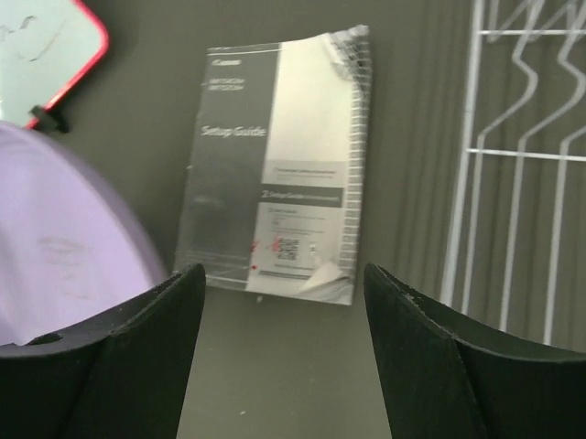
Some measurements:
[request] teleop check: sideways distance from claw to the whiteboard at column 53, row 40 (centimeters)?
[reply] Left by 26.8 centimetres
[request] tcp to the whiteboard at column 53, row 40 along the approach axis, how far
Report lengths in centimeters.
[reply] Roughly 33.9 centimetres
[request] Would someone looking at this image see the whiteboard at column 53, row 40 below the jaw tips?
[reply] No
